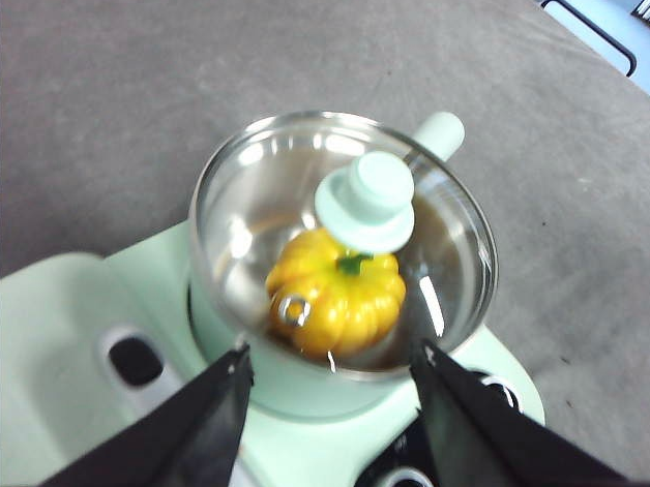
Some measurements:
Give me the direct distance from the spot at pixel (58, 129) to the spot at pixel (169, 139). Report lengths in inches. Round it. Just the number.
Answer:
3
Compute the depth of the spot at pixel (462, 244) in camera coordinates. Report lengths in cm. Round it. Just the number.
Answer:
27
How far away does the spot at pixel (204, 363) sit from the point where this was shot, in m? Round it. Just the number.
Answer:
0.27
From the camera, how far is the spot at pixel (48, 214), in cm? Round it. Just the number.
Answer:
35
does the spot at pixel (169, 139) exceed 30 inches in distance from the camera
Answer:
Nope.
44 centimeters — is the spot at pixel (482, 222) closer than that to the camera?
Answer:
Yep.
